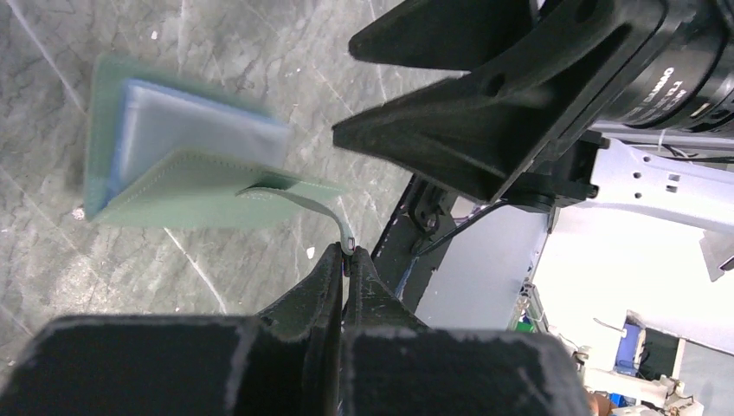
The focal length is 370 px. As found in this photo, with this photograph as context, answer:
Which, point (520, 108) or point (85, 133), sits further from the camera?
point (85, 133)

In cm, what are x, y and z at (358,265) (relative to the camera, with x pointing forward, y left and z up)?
(11.7, 0.2, -1.7)

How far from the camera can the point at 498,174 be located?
157 mm

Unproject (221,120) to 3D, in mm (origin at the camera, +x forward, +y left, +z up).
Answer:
(219, 85, 53)

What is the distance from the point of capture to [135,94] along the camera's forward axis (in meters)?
0.185

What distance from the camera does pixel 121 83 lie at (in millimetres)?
187

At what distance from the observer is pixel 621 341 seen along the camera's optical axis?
6.946 feet

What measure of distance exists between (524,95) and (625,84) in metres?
0.028

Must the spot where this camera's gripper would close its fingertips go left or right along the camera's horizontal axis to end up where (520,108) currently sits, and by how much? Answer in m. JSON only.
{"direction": "right", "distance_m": 0.064}

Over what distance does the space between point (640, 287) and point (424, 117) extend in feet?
6.920

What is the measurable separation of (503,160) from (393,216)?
0.792 feet

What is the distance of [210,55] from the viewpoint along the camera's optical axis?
0.719ft

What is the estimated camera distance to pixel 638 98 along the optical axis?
0.139 m

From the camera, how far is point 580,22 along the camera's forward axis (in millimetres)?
101

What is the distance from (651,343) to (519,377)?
2.811 meters

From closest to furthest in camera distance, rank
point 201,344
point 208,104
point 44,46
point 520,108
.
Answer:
point 201,344 → point 520,108 → point 44,46 → point 208,104

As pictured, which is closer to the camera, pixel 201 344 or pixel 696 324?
pixel 201 344

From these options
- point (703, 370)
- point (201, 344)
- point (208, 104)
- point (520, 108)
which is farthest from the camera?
point (703, 370)

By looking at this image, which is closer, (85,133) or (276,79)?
(85,133)

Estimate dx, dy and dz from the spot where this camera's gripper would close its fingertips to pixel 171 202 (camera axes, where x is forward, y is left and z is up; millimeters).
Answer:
(16, 80, 21)

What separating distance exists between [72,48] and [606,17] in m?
0.213

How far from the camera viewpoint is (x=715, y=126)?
0.500 feet

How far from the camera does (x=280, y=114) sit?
263 mm

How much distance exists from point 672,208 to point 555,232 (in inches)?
23.95

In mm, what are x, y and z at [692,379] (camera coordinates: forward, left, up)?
(2057, -1812, -937)

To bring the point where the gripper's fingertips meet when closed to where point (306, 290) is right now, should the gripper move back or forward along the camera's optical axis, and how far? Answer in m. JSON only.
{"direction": "back", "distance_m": 0.053}

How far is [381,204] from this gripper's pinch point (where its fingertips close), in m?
0.223
